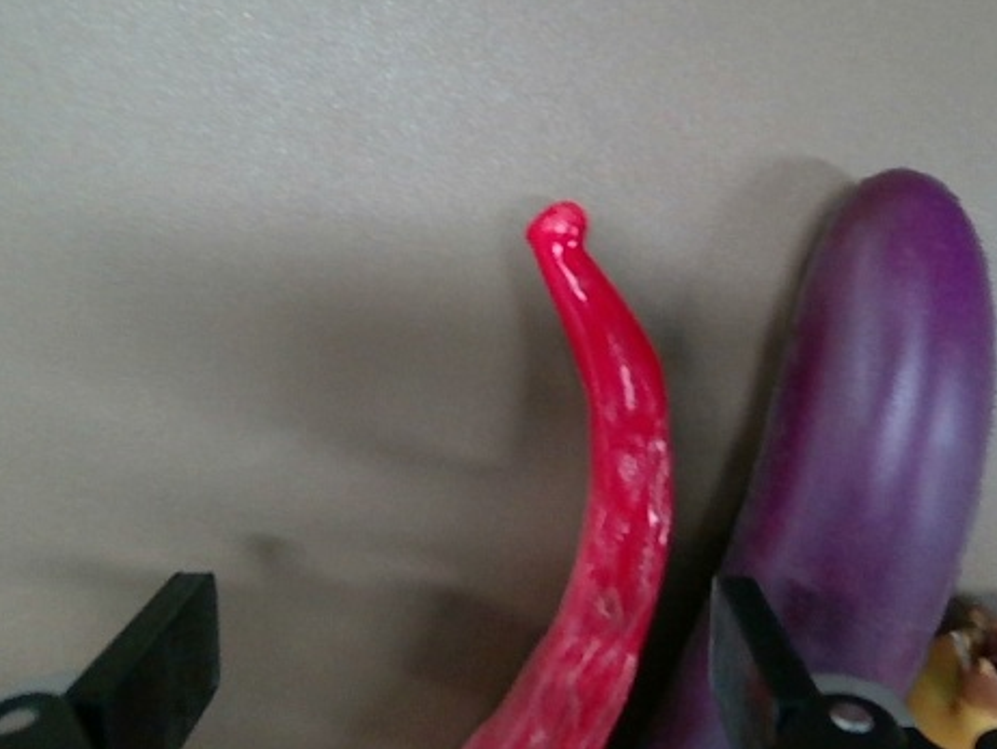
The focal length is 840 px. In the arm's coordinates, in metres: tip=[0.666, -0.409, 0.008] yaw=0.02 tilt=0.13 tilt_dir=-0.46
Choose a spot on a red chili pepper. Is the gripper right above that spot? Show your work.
Red chili pepper: at (544, 737)
Spot straight below the gripper: (463, 558)
Offset right in the picture ≈ 0.013 m
Offset up in the picture ≈ -0.025 m
Picture right, in the arm's axes = (cos(yaw), sin(yaw)) = (cos(0.02), sin(0.02)) = (1.000, 0.020)
Picture up, in the arm's axes = (-sin(yaw), cos(yaw)) = (-0.020, 1.000)
Move = offset right * picture right + offset up * picture up = 0.013 * (1.000, 0.020) + (-0.025) * (-0.020, 1.000) = (0.013, -0.025) m
Goal = tip + move = (0.666, -0.409) + (0.013, -0.025) = (0.679, -0.434) m
Length of the move = sqrt(0.013^2 + (-0.025)^2) = 0.028 m
Lined up (within 0.02 m)? 0.028 >= 0.02, so no
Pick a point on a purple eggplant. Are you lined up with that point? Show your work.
Purple eggplant: at (855, 516)
Spot straight below the gripper: (463, 558)
Offset right in the picture ≈ 0.071 m
Offset up in the picture ≈ 0.018 m
Picture right, in the arm's axes = (cos(yaw), sin(yaw)) = (cos(0.02), sin(0.02)) = (1.000, 0.020)
Picture up, in the arm's axes = (-sin(yaw), cos(yaw)) = (-0.020, 1.000)
Move = offset right * picture right + offset up * picture up = 0.071 * (1.000, 0.020) + 0.018 * (-0.020, 1.000) = (0.071, 0.019) m
Goal = tip + move = (0.666, -0.409) + (0.071, 0.019) = (0.737, -0.390) m
Length of the move = sqrt(0.071^2 + 0.019^2) = 0.073 m
Lined up (within 0.02 m)? 0.073 >= 0.02, so no
